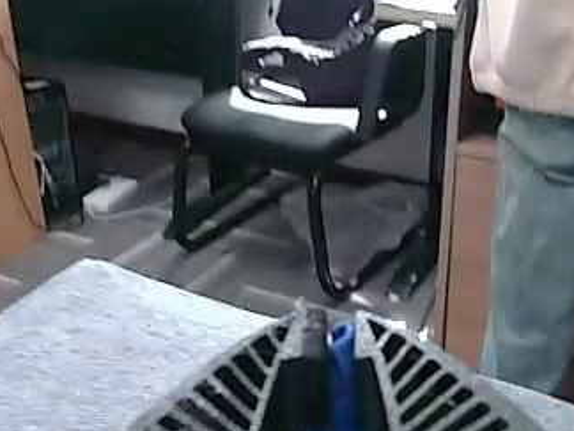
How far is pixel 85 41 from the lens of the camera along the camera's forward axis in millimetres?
2385

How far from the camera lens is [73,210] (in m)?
2.275

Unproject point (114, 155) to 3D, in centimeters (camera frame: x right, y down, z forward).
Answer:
(-54.9, -19.4, 265.1)

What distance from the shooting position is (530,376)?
1.028m

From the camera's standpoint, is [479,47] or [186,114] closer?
[479,47]

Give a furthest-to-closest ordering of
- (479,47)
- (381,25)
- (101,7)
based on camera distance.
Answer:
(101,7) > (381,25) > (479,47)

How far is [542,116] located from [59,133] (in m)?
1.581

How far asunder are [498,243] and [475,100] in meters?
0.270

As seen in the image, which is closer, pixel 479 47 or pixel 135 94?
pixel 479 47

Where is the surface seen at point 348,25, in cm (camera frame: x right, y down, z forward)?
(15.3, -47.9, 201.6)

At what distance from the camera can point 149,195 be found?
239.0 centimetres

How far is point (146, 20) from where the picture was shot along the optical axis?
2285mm

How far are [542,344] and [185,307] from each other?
579mm

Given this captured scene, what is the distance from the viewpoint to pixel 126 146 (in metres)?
2.697

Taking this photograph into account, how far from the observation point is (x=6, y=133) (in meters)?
1.973

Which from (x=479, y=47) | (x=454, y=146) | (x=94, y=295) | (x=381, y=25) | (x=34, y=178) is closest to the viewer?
(x=94, y=295)

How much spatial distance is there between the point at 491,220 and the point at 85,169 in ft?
5.314

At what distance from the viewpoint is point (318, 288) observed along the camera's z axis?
1950mm

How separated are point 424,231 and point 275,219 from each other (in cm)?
41.7

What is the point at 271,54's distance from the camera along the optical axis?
198.9 centimetres

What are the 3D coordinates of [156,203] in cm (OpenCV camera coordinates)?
(-36.9, -3.6, 235.7)

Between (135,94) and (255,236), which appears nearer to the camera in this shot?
(255,236)
